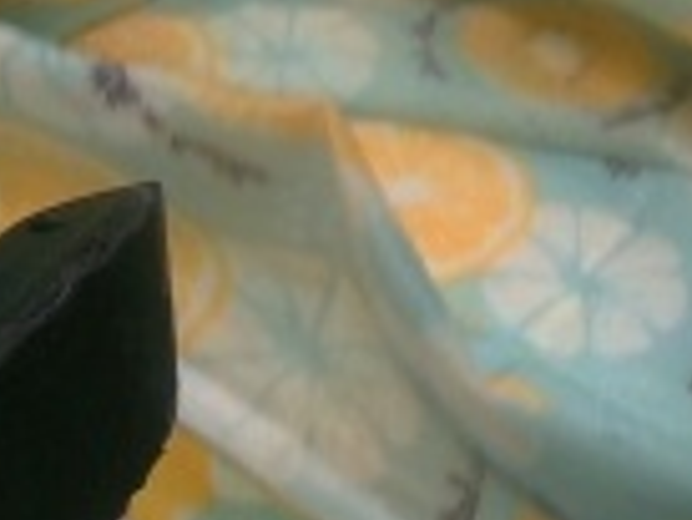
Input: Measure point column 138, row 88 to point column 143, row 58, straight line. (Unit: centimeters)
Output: 12.4cm
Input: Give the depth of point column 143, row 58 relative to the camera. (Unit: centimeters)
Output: 26.2cm
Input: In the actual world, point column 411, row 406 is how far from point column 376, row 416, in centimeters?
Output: 0.7cm
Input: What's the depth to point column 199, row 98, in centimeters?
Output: 13.9cm
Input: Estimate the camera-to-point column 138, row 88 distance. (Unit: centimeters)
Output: 14.2cm
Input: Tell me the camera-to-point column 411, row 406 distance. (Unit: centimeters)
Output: 15.9cm
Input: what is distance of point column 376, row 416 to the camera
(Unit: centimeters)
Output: 16.3cm
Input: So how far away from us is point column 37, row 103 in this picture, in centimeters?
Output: 15.3cm
